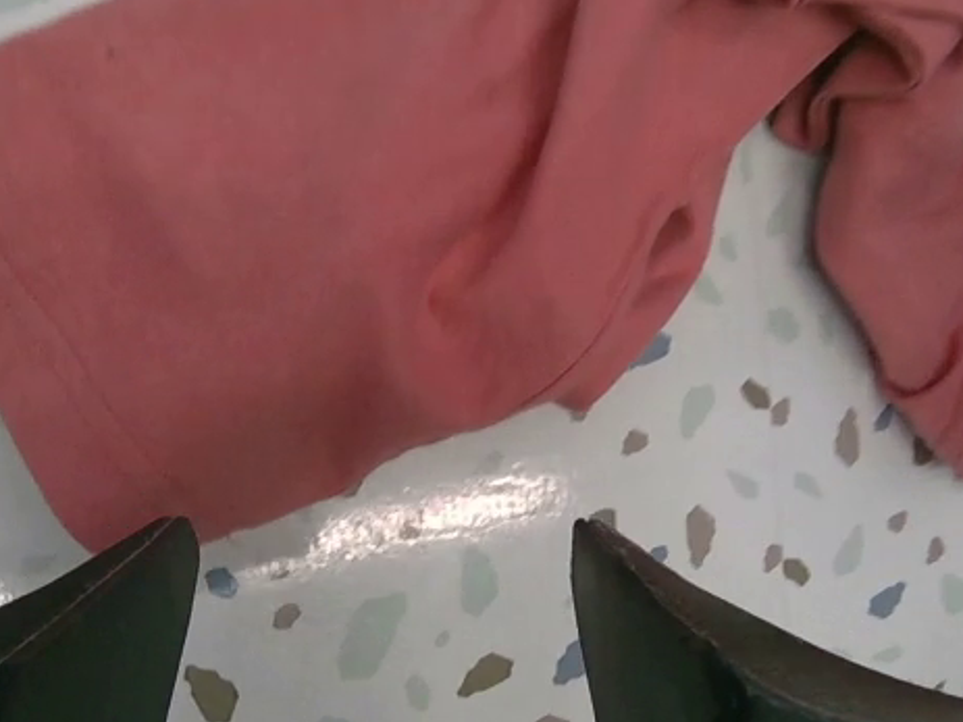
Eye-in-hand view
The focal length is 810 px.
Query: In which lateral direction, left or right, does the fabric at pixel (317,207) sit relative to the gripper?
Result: left
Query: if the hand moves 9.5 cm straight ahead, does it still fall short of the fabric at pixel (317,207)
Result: no
